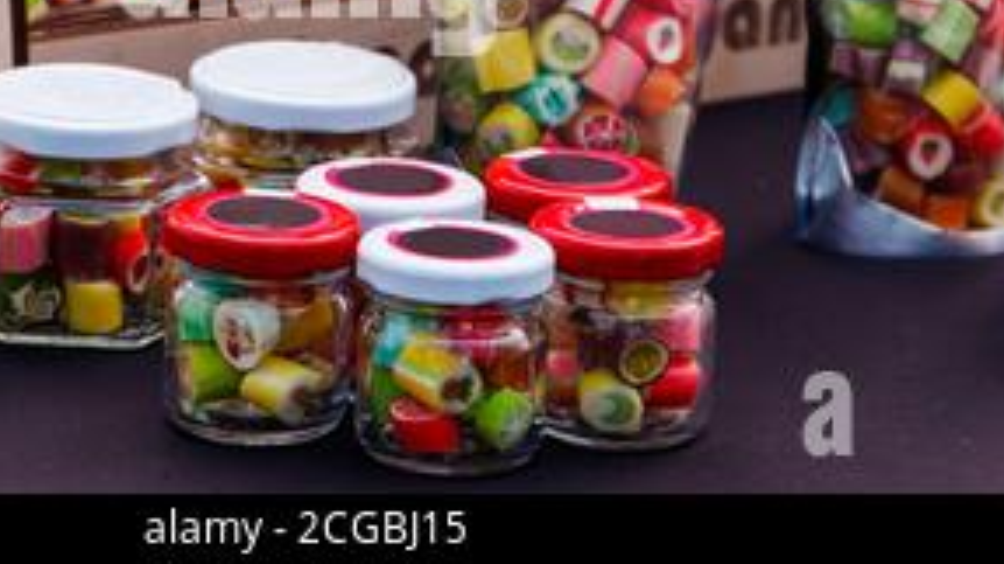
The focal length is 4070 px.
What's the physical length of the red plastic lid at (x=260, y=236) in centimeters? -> About 4 centimeters
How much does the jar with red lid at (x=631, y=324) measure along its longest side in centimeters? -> About 6 centimeters
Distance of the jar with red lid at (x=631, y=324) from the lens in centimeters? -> About 92 centimeters
